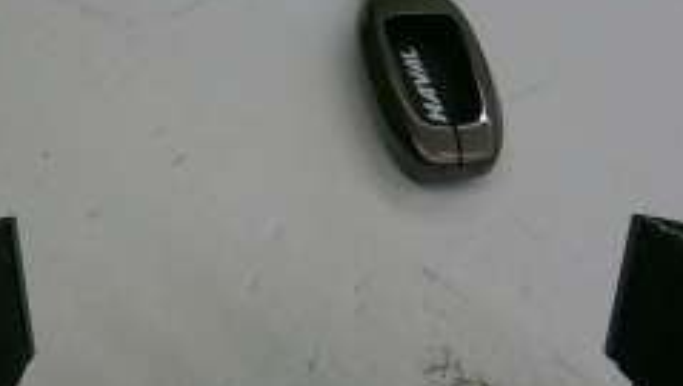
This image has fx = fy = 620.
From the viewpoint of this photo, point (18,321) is 84 mm away.
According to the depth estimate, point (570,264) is 182 mm from the camera.
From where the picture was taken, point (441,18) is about 223 mm away.
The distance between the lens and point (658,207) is 199 mm.
